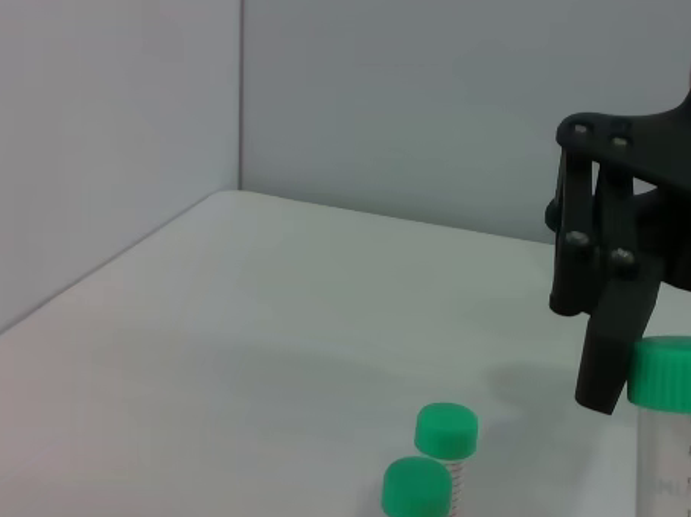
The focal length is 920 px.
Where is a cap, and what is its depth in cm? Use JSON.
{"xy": [416, 494], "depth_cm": 26.6}
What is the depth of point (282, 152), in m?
0.82
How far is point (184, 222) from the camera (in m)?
0.73
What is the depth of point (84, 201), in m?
0.60
